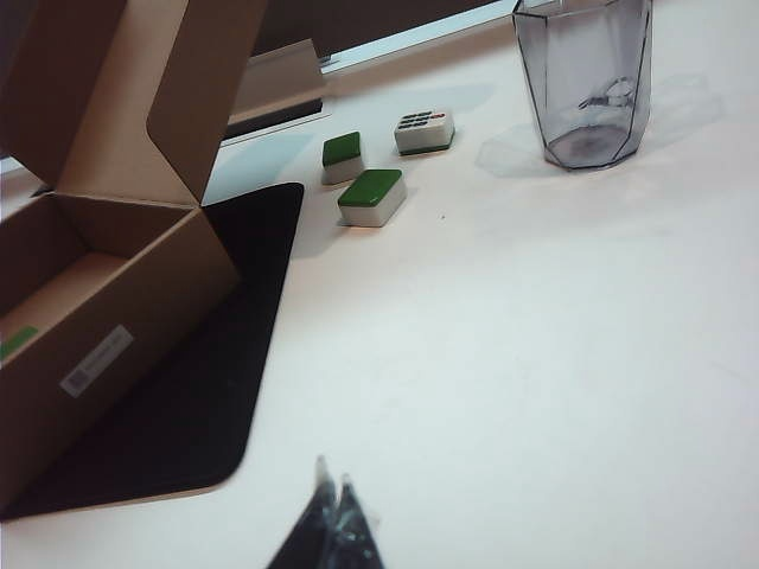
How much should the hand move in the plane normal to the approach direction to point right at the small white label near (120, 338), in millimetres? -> Move the gripper 141 millimetres left and 100 millimetres down.
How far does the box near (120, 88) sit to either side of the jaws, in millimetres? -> Around 213 millimetres left.
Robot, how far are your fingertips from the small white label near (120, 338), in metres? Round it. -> Estimated at 0.24 metres.
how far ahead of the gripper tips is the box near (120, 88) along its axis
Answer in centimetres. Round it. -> 39 centimetres.
